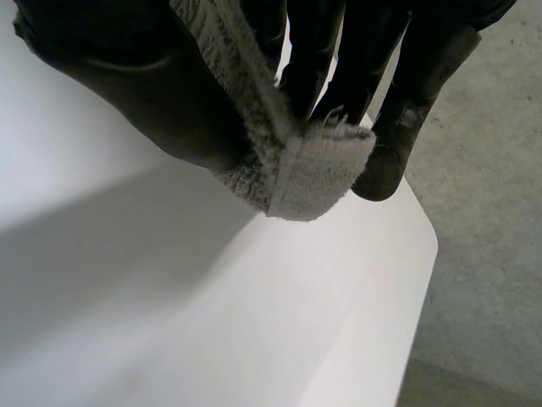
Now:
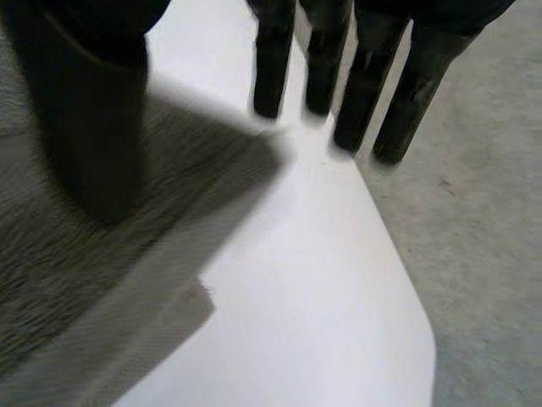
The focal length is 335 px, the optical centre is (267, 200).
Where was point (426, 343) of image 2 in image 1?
[429, 240]
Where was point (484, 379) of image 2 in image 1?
[478, 265]
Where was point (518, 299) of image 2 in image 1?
[497, 200]
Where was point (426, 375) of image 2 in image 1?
[428, 259]
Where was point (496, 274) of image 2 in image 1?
[479, 183]
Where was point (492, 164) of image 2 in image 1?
[468, 100]
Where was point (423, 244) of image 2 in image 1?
[424, 168]
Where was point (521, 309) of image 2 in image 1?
[499, 207]
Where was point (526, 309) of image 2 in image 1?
[502, 206]
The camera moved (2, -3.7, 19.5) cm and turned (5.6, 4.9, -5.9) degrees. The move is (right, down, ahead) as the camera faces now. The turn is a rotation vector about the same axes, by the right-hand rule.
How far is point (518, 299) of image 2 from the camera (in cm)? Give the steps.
Match in image 1: (497, 200)
Lens distortion: small
Without the rotation = (497, 200) rotated by (-5.6, -4.9, 5.9) degrees = (456, 253)
Disparity in x = 456 - 518 = -62 px
Pixels from centre = 456 - 267 = 189 px
Depth = (focal length * move right - pixels from centre * move ahead) / disparity = (335 * 2 - 189 * 19.5) / (-62) = (670 - 3685.5) / (-62) = -3015.5 / (-62) = 48.6 cm
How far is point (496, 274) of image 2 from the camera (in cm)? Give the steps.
Match in image 1: (479, 183)
Lens distortion: small
Without the rotation = (479, 183) rotated by (-5.6, -4.9, 5.9) degrees = (440, 235)
Disparity in x = 440 - 496 = -56 px
Pixels from centre = 440 - 267 = 173 px
Depth = (focal length * move right - pixels from centre * move ahead) / disparity = (335 * 2 - 173 * 19.5) / (-56) = (670 - 3373.5) / (-56) = -2703.5 / (-56) = 48.3 cm
